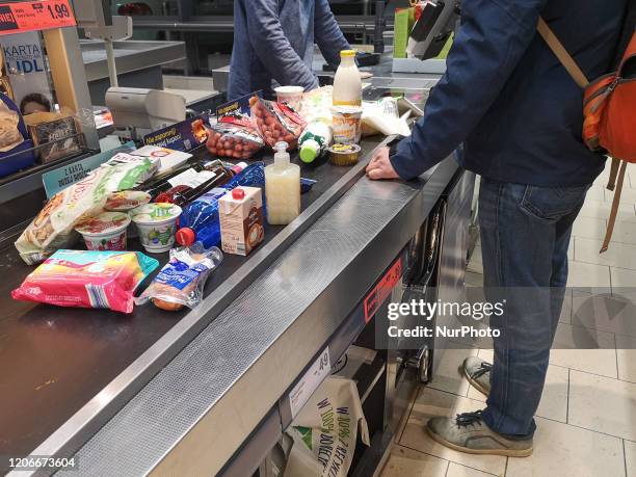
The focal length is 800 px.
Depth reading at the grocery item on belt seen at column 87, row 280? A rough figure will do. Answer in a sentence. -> The distance between the camera and the grocery item on belt seen at column 87, row 280 comes out to 1.2 m.
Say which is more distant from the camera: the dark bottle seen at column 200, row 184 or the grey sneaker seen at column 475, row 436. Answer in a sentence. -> Between the dark bottle seen at column 200, row 184 and the grey sneaker seen at column 475, row 436, the object deeper in the scene is the grey sneaker.
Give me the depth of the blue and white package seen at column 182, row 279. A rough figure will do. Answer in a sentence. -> Along the camera's viewing axis, the blue and white package seen at column 182, row 279 is 1.2 m out.
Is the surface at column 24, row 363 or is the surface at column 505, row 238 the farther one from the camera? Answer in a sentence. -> Depth comparison of the surface at column 24, row 363 and the surface at column 505, row 238: the farther is the surface at column 505, row 238.
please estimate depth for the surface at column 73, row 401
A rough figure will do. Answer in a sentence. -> The distance between the lens and the surface at column 73, row 401 is 1.0 m.
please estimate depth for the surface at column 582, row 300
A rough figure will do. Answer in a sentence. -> The depth of the surface at column 582, row 300 is 2.7 m.
